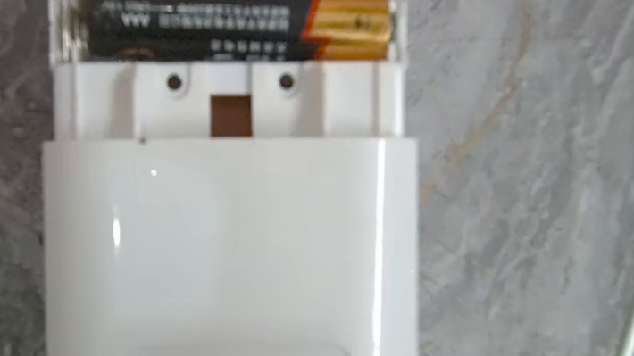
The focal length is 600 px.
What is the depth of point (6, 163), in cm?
10.1
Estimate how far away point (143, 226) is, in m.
0.08
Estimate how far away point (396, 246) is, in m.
0.08
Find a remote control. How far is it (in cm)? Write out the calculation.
Position in the image: (230, 280)
Opposite edges: (46, 295), (417, 293)
Size in pixels = sqrt((417 - 46)**2 + (295 - 293)**2) = 371 px
Physical size ~ 5.2 cm
Distance from the camera = focal length * physical size / size in pixels = 600 * 5.2 / 371 = 8.4 cm
